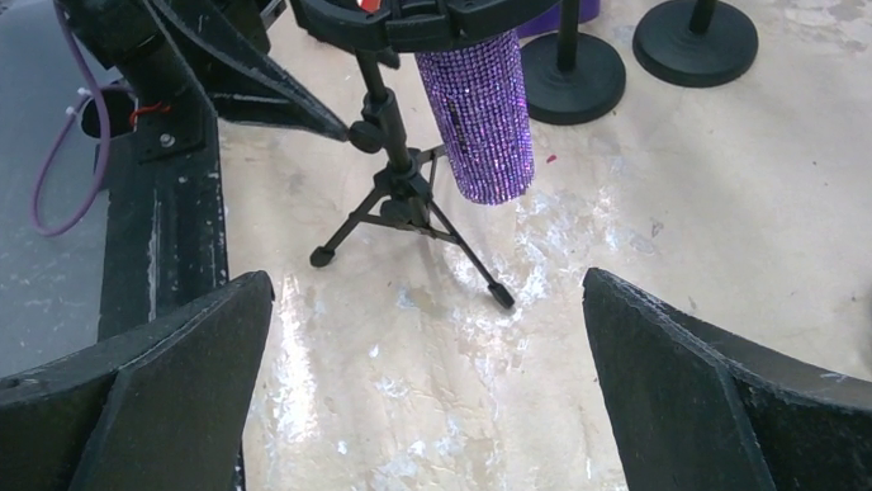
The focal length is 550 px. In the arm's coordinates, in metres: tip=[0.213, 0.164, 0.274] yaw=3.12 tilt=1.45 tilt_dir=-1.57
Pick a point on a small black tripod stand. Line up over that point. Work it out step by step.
Small black tripod stand: pixel (401, 189)
Going straight down, the gripper lands at: (484, 490)
Error right in the picture ≈ -0.041 m
Error up in the picture ≈ 0.170 m
Picture right, in the arm's axes = (cos(yaw), sin(yaw)) = (cos(3.12), sin(3.12)) = (-1.000, 0.022)
Picture up, in the arm's axes = (-sin(yaw), cos(yaw)) = (-0.022, -1.000)
Move = error right × picture right + error up × picture up = -0.041 × (-1.000, 0.022) + 0.170 × (-0.022, -1.000) = (0.037, -0.171) m
Goal = tip + move = (0.213, 0.164) + (0.037, -0.171) = (0.250, -0.007) m
Distance to move = √(0.037² + (-0.171)²) = 0.175 m
Already lined up (within 0.02 m)? 0.175 ≥ 0.02, so no
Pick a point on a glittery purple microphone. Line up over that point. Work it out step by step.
Glittery purple microphone: pixel (474, 94)
Going straight down, the gripper lands at: (484, 490)
Error right in the picture ≈ 0.018 m
Error up in the picture ≈ 0.084 m
Picture right, in the arm's axes = (cos(yaw), sin(yaw)) = (cos(3.12), sin(3.12)) = (-1.000, 0.022)
Picture up, in the arm's axes = (-sin(yaw), cos(yaw)) = (-0.022, -1.000)
Move = error right × picture right + error up × picture up = 0.018 × (-1.000, 0.022) + 0.084 × (-0.022, -1.000) = (-0.020, -0.084) m
Goal = tip + move = (0.213, 0.164) + (-0.020, -0.084) = (0.193, 0.080) m
Distance to move = √((-0.020)² + (-0.084)²) = 0.086 m
Already lined up (within 0.02 m)? 0.086 ≥ 0.02, so no
